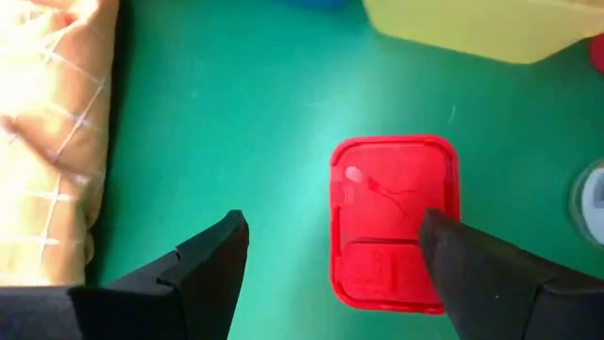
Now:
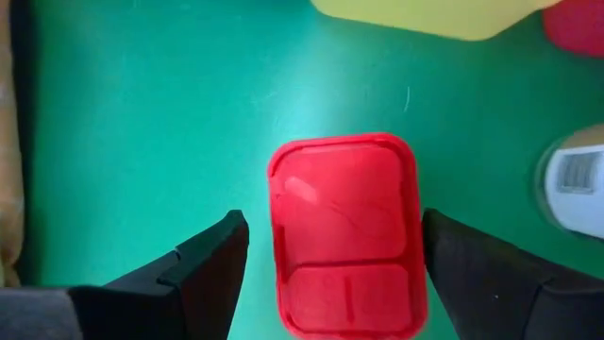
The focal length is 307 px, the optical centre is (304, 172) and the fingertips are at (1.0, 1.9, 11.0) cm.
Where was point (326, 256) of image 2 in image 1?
[376, 234]
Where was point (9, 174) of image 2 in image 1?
[98, 150]
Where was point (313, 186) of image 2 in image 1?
[369, 176]
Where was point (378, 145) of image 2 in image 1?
[427, 145]
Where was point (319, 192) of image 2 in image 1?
[373, 181]
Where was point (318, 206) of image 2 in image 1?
[372, 193]
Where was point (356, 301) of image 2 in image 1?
[401, 275]
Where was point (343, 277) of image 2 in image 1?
[391, 253]
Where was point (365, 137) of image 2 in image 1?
[416, 137]
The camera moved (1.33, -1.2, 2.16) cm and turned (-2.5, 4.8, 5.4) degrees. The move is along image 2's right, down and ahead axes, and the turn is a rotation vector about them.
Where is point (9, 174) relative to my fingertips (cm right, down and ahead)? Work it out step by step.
Same point in image 1: (98, 150)
Lens distortion: small
With the camera's turn undone = (98, 150) rotated by (2.5, -4.8, -5.4) degrees = (56, 157)
Parallax in x = 56 - 9 = 47 px
Pixels from centre = 56 - 304 = -248 px
Depth = (focal length * move right - pixels from centre * move ahead) / parallax = (307 * 1.33 - (-248) * 2.16) / 47 = (408.31 - (-535.68)) / 47 = 943.99 / 47 = 20.1 cm
Right of the camera ≈ -19.6 cm
Down from the camera ≈ 0.1 cm
Offset = (right, down, depth) - fingertips = (-19.6, 0.1, 20.1) - (1.0, 1.9, 11.0) = (-20.6, -1.8, 9.1) cm
Would the fingertips close on that exact spot? no
